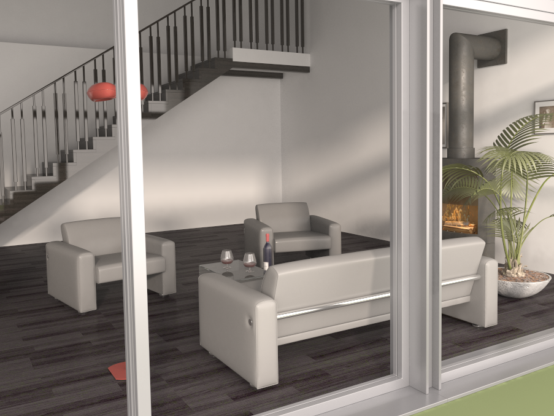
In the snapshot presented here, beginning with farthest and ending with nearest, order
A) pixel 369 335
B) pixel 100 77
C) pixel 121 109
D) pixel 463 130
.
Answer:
1. pixel 100 77
2. pixel 463 130
3. pixel 369 335
4. pixel 121 109

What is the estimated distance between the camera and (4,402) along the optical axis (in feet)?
10.1

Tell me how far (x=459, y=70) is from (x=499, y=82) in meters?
0.64

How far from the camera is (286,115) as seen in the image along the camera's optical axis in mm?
10124

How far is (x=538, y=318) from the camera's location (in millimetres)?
4422

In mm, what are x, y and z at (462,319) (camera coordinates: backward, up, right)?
(-4305, -866, 1439)

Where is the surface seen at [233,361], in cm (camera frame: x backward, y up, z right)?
(-334, -93, -27)

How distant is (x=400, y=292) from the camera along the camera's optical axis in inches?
122

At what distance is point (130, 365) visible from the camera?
2.31 meters

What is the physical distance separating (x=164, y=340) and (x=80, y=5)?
24.0ft

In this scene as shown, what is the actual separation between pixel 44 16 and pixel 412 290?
27.3 ft

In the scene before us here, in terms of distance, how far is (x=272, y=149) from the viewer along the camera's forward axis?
10.3 m

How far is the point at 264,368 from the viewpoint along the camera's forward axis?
3.13 meters

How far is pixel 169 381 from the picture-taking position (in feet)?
10.9

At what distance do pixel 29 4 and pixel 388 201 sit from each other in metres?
6.64

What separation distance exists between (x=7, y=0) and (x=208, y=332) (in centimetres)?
759

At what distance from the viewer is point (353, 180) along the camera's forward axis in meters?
8.62

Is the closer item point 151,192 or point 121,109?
point 121,109

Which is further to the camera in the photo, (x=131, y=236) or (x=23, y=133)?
(x=23, y=133)

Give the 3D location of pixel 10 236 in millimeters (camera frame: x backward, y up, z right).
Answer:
(-8060, -422, -3981)

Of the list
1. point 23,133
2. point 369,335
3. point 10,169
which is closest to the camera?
point 369,335

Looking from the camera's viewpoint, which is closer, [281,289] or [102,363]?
[281,289]

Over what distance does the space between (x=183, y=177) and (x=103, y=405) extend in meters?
6.62
